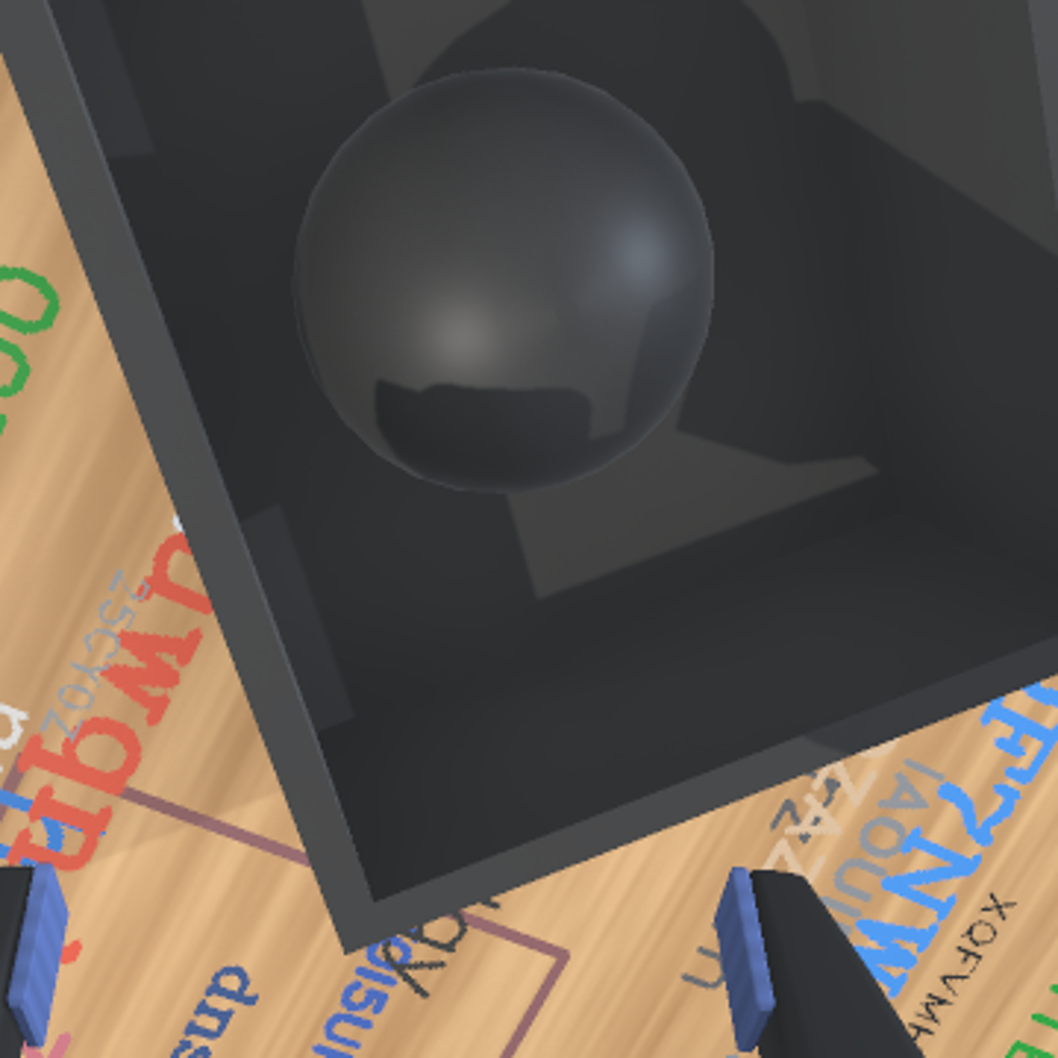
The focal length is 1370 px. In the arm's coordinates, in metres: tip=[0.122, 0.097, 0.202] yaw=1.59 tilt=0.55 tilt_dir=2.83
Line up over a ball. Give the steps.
Ball: at (504, 280)
Going straight down, the gripper lands at: (254, 522)
Offset right in the image ≈ 0.028 m
Offset up in the image ≈ 0.051 m
Image right, in the arm's axes = (cos(yaw), sin(yaw)) = (cos(1.59), sin(1.59)) = (-0.019, 1.000)
Image up, in the arm's axes = (-sin(yaw), cos(yaw)) = (-1.000, -0.019)
Move = offset right · image right + offset up · image up = 0.028 · (-0.019, 1.000) + 0.051 · (-1.000, -0.019) = (-0.052, 0.027) m
New position = tip + move = (0.122, 0.097) + (-0.052, 0.027) = (0.070, 0.124) m
Distance to move = √((-0.052)² + 0.027²) = 0.059 m
Lined up already (within 0.02 m)? 0.059 ≥ 0.02, so no
